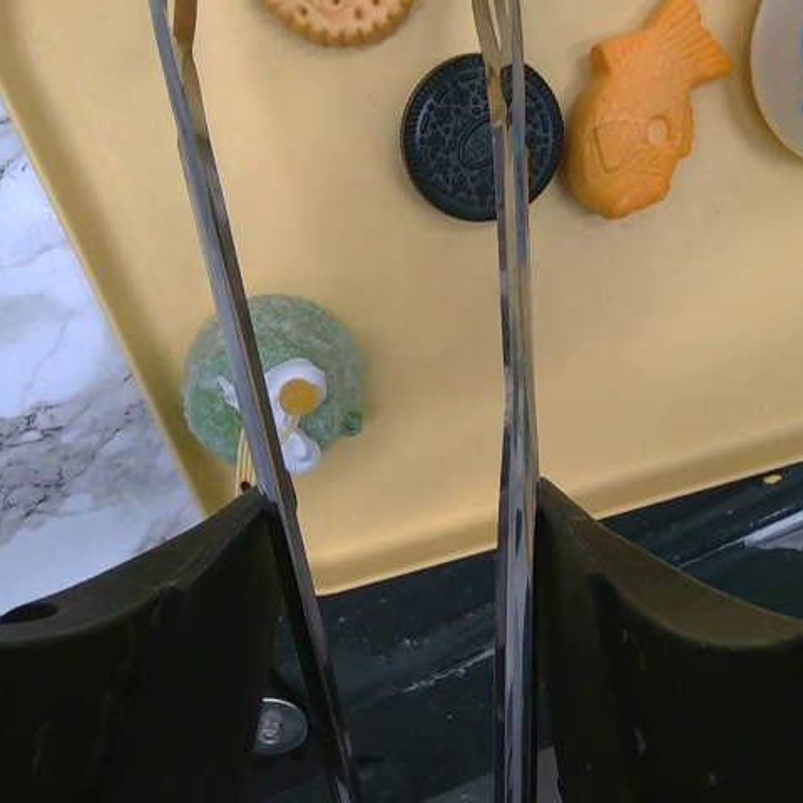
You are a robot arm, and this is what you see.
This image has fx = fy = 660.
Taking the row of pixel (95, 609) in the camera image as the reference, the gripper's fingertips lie above it.
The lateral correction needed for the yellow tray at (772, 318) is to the right.
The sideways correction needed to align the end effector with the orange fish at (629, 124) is 0.061 metres to the right.
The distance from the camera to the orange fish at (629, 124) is 0.182 metres.
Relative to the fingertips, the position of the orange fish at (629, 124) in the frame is higher.
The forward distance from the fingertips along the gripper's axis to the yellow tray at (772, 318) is 0.086 metres.
